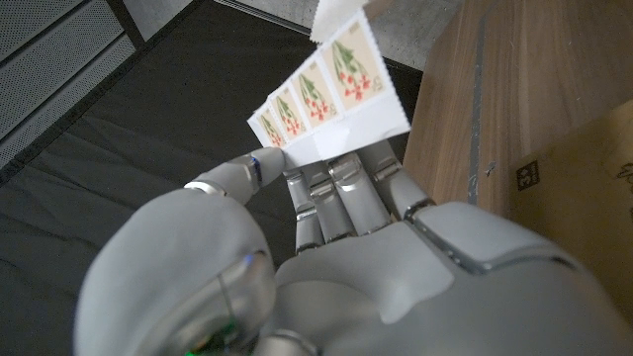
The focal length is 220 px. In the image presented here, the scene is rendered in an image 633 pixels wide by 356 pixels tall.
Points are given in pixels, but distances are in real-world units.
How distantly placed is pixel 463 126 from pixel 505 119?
0.312 ft

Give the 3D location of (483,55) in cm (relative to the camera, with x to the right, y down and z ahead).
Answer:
(33.6, -23.0, 43.1)

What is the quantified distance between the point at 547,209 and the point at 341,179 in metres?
0.158

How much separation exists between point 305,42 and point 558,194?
863mm

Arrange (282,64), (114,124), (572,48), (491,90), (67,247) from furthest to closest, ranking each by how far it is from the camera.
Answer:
(282,64), (114,124), (67,247), (491,90), (572,48)

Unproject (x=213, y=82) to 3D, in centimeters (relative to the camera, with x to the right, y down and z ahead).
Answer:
(-30.3, -28.6, 67.7)

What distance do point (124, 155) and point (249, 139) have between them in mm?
300

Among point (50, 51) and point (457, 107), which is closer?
point (457, 107)

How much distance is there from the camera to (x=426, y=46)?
31.20 inches

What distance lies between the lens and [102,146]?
0.539 meters

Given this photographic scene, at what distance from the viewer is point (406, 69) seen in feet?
2.695

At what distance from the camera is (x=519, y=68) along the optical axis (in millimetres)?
322

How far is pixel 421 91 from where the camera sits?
27.30 inches

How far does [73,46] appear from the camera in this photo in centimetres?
111.2

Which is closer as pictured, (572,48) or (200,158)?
(572,48)

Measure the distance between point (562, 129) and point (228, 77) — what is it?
2.448 feet

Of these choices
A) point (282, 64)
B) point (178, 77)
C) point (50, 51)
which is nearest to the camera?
point (178, 77)

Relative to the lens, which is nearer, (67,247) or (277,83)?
(67,247)

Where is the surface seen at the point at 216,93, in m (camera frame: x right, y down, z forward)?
(-0.287, -0.250, 0.662)

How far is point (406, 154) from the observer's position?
61.6 cm

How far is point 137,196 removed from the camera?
1.664 ft

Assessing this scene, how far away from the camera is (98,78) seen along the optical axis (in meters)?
1.263

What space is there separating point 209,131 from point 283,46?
0.416 meters
